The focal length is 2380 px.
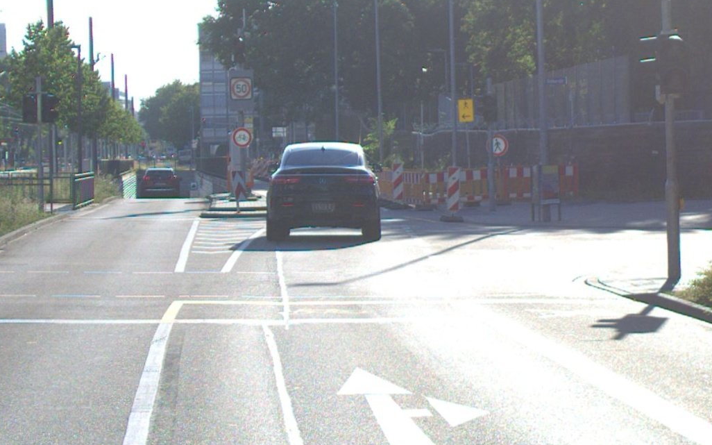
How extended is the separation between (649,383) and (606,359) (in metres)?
1.80

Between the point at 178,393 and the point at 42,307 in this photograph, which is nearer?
the point at 178,393

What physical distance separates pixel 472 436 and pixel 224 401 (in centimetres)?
226

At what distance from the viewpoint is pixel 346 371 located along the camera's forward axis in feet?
56.1

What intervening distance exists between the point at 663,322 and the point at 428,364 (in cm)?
503

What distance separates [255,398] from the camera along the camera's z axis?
1521cm

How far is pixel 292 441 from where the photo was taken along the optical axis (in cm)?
1295

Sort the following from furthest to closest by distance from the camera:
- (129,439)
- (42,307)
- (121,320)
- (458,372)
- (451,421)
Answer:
(42,307), (121,320), (458,372), (451,421), (129,439)

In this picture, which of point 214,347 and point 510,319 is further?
point 510,319

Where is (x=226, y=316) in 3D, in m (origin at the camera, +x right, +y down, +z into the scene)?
(-1.25, 0.91, 23.06)

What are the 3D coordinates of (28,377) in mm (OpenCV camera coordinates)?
(-2265, 1064, 16481)

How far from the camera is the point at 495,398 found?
15338mm

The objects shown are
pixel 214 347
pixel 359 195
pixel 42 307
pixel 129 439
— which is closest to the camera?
pixel 129 439

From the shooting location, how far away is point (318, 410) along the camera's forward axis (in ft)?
47.8

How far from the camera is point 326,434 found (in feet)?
43.8

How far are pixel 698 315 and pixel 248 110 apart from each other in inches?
1924

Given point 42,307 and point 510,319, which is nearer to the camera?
point 510,319

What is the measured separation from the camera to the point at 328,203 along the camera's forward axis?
40544 mm

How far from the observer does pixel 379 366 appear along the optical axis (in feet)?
57.4

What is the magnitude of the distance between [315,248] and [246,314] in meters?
14.1

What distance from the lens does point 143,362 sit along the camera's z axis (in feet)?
58.6

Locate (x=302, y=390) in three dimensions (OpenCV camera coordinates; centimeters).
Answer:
(-36, 111, 1585)

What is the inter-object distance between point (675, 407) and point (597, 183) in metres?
51.6
